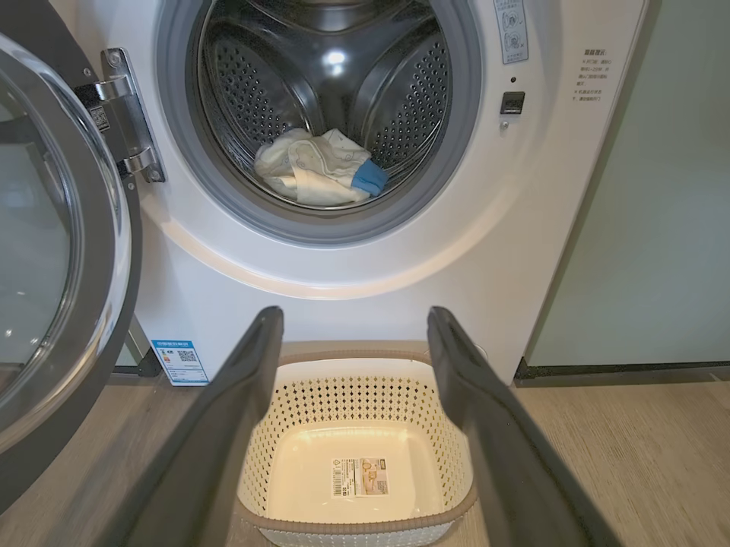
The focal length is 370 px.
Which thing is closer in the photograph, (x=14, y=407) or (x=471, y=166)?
(x=14, y=407)

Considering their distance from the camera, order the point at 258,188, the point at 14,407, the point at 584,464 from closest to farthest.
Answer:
1. the point at 14,407
2. the point at 258,188
3. the point at 584,464

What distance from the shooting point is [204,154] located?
423 mm

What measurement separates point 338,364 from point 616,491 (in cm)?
44.5

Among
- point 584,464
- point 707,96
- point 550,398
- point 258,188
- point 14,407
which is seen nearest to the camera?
point 14,407

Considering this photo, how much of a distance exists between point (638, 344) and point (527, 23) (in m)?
0.51

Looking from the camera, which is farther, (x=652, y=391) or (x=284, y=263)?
(x=652, y=391)

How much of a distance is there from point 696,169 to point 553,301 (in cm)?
22.7

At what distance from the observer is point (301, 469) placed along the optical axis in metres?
0.57

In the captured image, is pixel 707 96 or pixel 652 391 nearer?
pixel 707 96

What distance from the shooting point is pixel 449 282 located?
20.08 inches

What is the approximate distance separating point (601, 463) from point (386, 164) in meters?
0.57

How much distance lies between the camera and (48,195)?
29.9 cm

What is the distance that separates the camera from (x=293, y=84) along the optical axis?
26.23 inches

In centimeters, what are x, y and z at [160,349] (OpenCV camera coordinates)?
(-33.4, 12.6, 60.4)

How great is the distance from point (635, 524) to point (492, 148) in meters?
0.54

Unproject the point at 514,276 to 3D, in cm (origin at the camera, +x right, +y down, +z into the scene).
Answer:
(20.0, 0.5, 50.4)

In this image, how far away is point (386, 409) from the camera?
612 mm

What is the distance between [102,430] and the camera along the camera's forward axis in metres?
0.63

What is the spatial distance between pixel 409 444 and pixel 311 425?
161 mm

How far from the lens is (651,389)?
0.68 meters

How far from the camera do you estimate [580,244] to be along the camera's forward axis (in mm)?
472

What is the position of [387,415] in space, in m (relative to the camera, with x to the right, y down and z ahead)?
(0.037, 0.232, 0.616)
